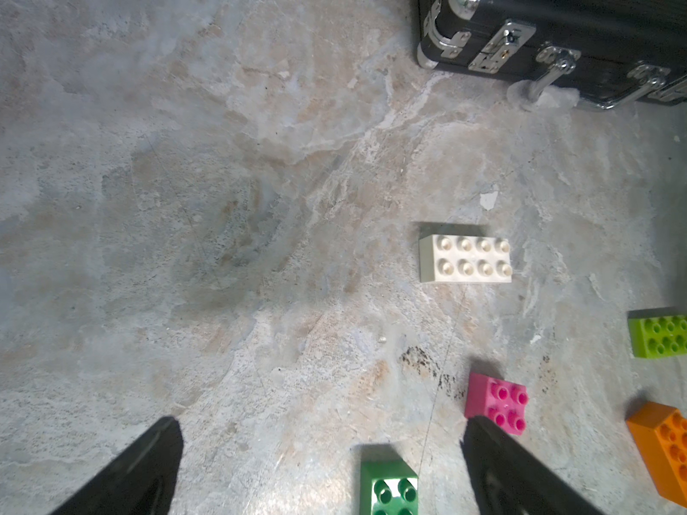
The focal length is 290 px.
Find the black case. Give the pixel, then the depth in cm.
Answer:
(629,31), 23.2 cm

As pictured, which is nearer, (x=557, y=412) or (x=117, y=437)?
(x=117, y=437)

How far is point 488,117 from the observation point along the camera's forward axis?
26.8 centimetres

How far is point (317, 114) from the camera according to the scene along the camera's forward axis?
223mm

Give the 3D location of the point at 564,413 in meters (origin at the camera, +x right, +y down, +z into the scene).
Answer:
(0.178, 0.119, 0.246)

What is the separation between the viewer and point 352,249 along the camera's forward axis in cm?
21.5

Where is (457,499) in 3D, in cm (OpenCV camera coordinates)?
(8.1, 16.3, 21.1)

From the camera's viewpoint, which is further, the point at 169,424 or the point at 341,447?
the point at 341,447

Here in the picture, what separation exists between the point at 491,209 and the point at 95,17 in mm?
323

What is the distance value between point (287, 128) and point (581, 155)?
0.902ft

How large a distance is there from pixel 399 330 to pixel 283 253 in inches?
3.95

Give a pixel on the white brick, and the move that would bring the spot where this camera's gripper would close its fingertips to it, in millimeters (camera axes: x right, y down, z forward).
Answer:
(465, 263), offset (92, -48, 119)

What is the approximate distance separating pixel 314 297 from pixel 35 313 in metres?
0.167

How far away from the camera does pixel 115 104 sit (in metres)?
0.184

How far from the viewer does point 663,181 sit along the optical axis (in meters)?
0.316

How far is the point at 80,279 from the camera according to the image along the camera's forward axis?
0.539ft

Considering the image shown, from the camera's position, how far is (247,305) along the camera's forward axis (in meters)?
0.189

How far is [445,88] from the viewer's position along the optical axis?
0.852 ft

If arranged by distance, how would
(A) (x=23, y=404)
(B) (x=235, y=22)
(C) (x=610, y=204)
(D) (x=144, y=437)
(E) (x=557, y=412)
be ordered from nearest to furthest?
(D) (x=144, y=437)
(A) (x=23, y=404)
(B) (x=235, y=22)
(E) (x=557, y=412)
(C) (x=610, y=204)
